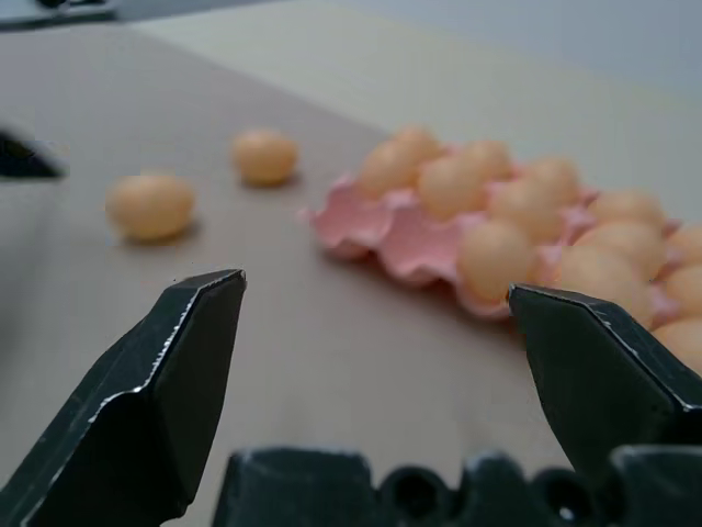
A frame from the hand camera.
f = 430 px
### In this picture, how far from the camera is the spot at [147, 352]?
Approx. 2.4 inches

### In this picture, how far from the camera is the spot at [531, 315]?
Approx. 3.6 inches

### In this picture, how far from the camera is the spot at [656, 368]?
Approx. 2.4 inches

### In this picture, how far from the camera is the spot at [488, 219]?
Approx. 9.9 inches

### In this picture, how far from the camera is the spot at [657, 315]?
Approx. 7.9 inches

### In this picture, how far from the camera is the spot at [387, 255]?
Approx. 9.3 inches

